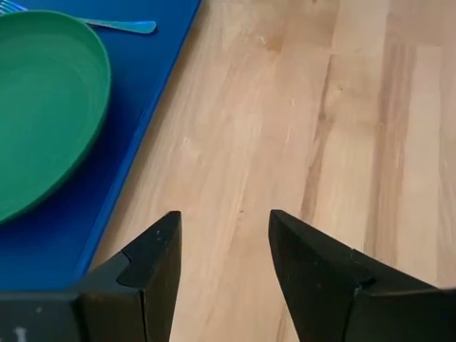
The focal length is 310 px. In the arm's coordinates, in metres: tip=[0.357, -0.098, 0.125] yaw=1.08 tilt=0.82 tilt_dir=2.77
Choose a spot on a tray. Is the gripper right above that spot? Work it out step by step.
Tray: pixel (30, 255)
Going straight down, the gripper lands at: (234, 280)
Gap right in the picture ≈ -0.173 m
Gap up in the picture ≈ 0.025 m
Picture right, in the arm's axes = (cos(yaw), sin(yaw)) = (cos(1.08), sin(1.08)) = (0.471, 0.882)
Picture up, in the arm's axes = (-sin(yaw), cos(yaw)) = (-0.882, 0.471)
Move = gap right · picture right + gap up · picture up = -0.173 · (0.471, 0.882) + 0.025 · (-0.882, 0.471) = (-0.104, -0.141) m
Goal = tip + move = (0.357, -0.098) + (-0.104, -0.141) = (0.253, -0.239) m
Distance to move = √((-0.104)² + (-0.141)²) = 0.175 m
Lined up (within 0.02 m)? 0.175 ≥ 0.02, so no
